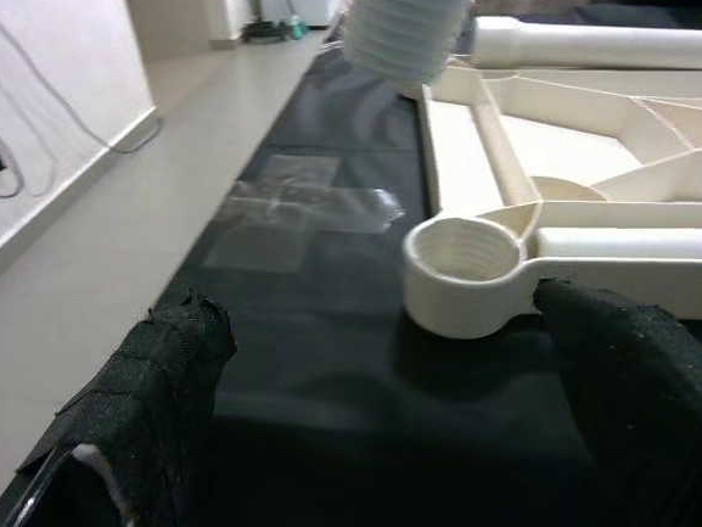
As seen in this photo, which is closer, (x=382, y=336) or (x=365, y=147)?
(x=382, y=336)

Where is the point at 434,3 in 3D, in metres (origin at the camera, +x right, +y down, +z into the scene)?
(0.027, -0.084, 0.158)

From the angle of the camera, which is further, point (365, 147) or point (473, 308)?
point (365, 147)

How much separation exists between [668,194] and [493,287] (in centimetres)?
16.9

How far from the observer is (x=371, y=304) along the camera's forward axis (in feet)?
0.689

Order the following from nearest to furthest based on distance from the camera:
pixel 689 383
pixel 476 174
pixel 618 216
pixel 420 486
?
pixel 689 383, pixel 420 486, pixel 618 216, pixel 476 174

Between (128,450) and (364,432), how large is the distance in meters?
0.110

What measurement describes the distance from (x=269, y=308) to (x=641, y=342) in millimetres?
158

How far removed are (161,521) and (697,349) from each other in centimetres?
8.0

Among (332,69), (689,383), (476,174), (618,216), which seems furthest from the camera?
(332,69)

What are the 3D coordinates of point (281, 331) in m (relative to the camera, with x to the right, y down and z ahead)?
(-0.028, 0.027, 0.199)

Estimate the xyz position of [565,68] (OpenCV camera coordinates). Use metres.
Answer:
(0.171, -0.155, 0.390)

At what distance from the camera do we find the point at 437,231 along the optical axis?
20.7cm

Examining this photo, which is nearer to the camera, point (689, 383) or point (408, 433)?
point (689, 383)

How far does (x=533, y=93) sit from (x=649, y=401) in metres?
0.356

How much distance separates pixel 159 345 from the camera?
0.251 feet

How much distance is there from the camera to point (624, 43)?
378 millimetres

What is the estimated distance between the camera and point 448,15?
0.532ft

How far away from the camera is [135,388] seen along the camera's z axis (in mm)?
67

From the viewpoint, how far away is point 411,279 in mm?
194

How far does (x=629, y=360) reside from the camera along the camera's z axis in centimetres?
7.4

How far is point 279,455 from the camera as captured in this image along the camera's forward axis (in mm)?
157

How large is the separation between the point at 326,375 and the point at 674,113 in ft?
0.999
